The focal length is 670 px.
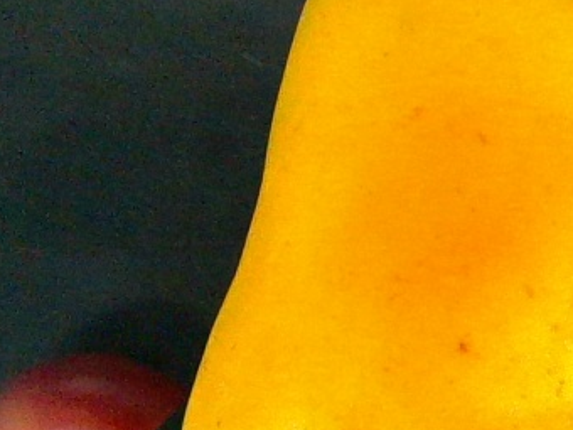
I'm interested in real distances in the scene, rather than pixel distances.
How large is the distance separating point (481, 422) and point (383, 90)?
3.4 cm

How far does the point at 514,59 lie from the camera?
2.65 inches

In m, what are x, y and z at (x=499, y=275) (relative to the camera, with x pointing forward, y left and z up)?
(0.061, -0.020, -0.006)

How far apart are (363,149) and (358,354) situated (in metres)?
0.020

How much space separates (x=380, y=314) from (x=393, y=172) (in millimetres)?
14

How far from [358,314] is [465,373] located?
1.1cm

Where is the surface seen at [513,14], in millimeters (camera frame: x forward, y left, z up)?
(70, -24, 21)

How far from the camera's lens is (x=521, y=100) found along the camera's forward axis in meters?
0.066

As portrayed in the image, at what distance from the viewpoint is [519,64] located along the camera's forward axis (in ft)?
0.221

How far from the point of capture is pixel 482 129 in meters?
0.065

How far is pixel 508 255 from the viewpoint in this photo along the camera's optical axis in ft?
0.202

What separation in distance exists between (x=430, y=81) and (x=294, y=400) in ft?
0.112

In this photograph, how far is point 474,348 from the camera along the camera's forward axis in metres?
0.060

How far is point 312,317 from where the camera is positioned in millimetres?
65

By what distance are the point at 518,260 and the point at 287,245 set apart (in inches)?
0.89

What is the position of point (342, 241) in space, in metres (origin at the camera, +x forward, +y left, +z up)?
(0.065, -0.006, -0.003)

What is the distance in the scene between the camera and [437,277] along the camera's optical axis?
6.2 centimetres

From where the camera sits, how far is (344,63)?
2.81 inches
